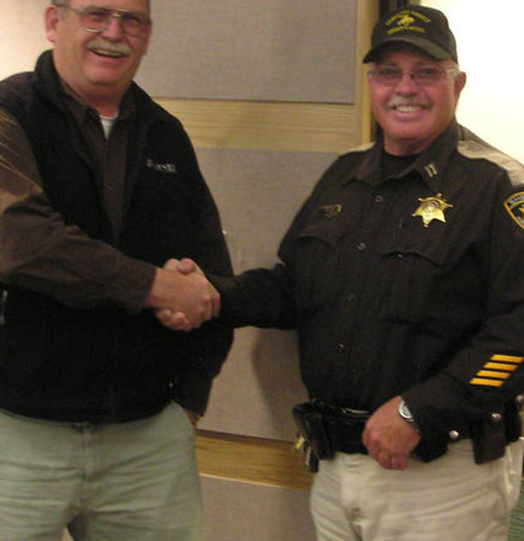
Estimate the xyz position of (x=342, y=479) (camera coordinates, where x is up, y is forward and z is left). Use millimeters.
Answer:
(-402, 1695, -154)

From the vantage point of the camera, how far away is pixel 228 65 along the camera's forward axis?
2.05 metres

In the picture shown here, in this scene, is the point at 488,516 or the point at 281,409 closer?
the point at 488,516

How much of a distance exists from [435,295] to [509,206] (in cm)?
20

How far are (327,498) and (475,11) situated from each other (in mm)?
3699

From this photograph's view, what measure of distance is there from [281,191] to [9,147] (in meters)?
0.68

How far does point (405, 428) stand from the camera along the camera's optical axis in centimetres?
156

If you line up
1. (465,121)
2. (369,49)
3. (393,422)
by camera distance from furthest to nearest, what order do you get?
(465,121), (369,49), (393,422)

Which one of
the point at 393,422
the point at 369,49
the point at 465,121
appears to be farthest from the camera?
the point at 465,121

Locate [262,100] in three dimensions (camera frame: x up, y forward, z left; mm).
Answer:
(395, 2039, 0)

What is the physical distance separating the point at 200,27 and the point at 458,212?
815 mm

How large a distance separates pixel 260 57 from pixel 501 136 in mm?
3140

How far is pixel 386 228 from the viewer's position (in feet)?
5.49

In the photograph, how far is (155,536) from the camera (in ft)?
5.94

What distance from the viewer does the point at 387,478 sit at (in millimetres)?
1642

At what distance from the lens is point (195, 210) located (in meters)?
1.92

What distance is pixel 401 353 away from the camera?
1608mm

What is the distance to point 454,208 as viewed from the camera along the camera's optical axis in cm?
162

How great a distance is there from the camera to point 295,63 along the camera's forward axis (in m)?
1.99

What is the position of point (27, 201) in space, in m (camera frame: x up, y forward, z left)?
(0.12, 1.57, 0.42)

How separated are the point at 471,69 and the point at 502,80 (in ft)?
0.59

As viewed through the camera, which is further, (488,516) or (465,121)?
(465,121)

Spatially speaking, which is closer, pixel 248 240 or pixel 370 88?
pixel 370 88
